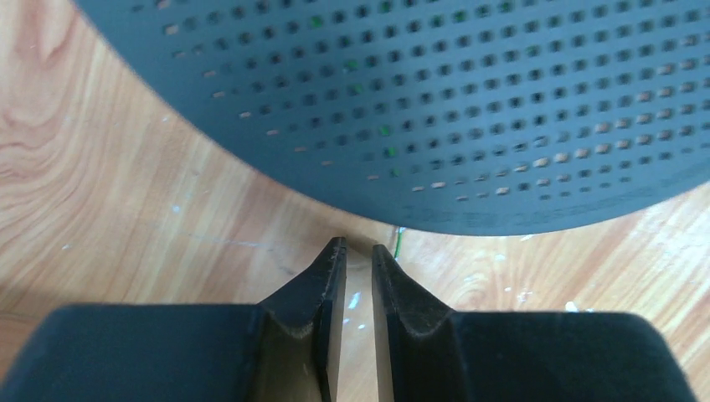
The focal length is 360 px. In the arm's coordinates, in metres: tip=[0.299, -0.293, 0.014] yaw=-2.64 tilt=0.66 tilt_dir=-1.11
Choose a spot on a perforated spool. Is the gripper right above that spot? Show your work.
Perforated spool: at (466, 117)
Where the gripper would land: (359, 247)
Error right in the image: about 0.020 m
Error up in the image: about 0.053 m
Image right, in the arm's axes = (cos(yaw), sin(yaw)) = (cos(-2.64), sin(-2.64)) = (-0.877, -0.481)
Image up, in the arm's axes = (-sin(yaw), cos(yaw)) = (0.481, -0.877)
Move = error right * image right + error up * image up = 0.020 * (-0.877, -0.481) + 0.053 * (0.481, -0.877) = (0.008, -0.056) m
Goal = tip + move = (0.299, -0.293) + (0.008, -0.056) = (0.307, -0.349) m
Distance to move = sqrt(0.008^2 + (-0.056)^2) = 0.057 m
Lined up (within 0.02 m)? 0.057 >= 0.02, so no
